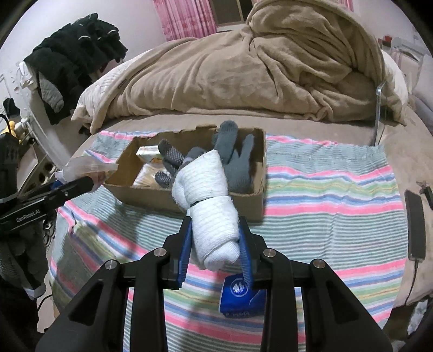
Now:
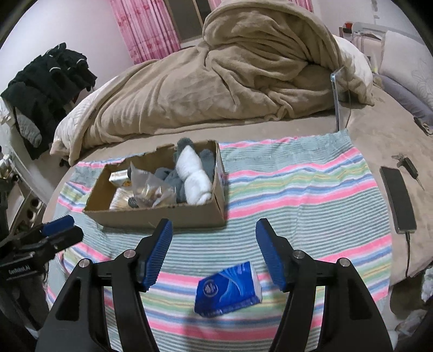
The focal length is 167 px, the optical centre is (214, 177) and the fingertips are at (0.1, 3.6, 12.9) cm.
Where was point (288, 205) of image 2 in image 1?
[327, 212]
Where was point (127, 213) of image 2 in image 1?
[154, 193]
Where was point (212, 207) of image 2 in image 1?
[252, 199]
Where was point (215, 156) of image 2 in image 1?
[262, 145]
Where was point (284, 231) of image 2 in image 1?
[319, 237]
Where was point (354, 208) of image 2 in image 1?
[380, 226]
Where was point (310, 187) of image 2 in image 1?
[346, 197]
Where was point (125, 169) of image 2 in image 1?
[155, 145]
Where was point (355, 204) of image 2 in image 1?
[382, 223]
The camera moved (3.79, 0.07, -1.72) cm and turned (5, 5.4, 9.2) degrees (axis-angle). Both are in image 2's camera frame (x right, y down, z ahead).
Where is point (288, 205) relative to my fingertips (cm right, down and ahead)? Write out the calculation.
Match in image 1: (327, 212)
Lens distortion: too large to triangulate
Estimated depth ≈ 21.6 cm
Right of the camera ≈ 10.5 cm
Down from the camera ≈ 4.0 cm
Offset = (right, down, depth) − fingertips = (10.5, 4.0, 21.6) − (0.1, 3.6, 12.9) = (10.4, 0.4, 8.7) cm
Between the fingers? no
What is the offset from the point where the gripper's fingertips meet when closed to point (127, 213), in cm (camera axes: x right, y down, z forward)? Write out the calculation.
Match in image 1: (154, 193)
Lens distortion: too large to triangulate
Estimated depth ≈ 21.3 cm
Right of the camera ≈ -12.4 cm
Down from the camera ≈ 5.2 cm
Offset = (right, down, depth) − fingertips = (-12.4, 5.2, 21.3) − (0.1, 3.6, 12.9) = (-12.5, 1.6, 8.4) cm
Between the fingers? no
